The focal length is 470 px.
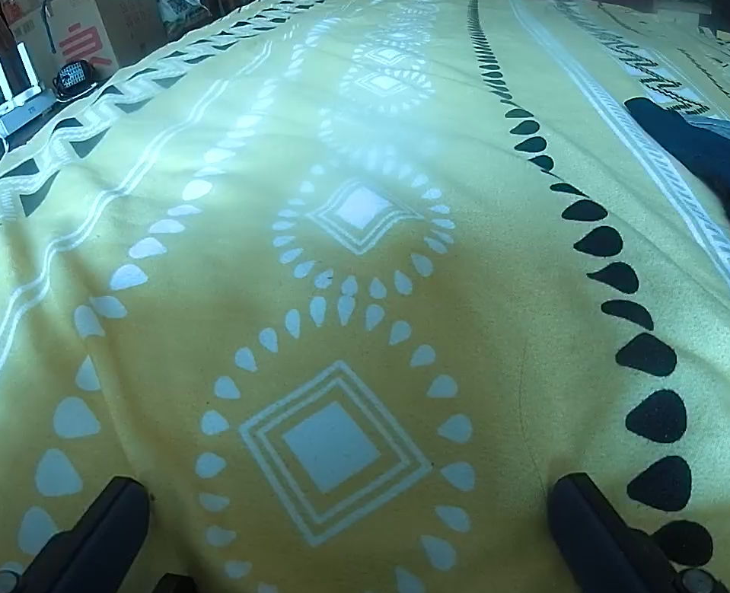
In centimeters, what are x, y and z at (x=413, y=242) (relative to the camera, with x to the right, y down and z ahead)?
(2.0, -2.3, 19.6)

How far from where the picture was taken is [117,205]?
0.232 m

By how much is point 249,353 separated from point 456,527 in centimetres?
8.9

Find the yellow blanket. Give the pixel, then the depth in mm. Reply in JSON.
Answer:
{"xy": [504, 298], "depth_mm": 169}

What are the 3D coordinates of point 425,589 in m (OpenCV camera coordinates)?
(0.015, 0.069, 0.095)

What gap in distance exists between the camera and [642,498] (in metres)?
0.106

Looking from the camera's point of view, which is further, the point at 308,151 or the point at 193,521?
the point at 308,151

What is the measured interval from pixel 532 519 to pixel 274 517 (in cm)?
6.8

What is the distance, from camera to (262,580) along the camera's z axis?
9.8 cm

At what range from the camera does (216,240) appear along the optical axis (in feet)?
0.692

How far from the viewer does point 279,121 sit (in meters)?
0.322

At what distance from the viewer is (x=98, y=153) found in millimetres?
282

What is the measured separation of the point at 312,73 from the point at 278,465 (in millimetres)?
396

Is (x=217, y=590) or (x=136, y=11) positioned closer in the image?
(x=217, y=590)

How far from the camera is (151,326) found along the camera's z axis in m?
0.169

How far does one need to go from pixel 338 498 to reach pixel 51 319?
14.5 centimetres

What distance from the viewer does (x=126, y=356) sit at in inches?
6.20

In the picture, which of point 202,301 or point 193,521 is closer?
point 193,521
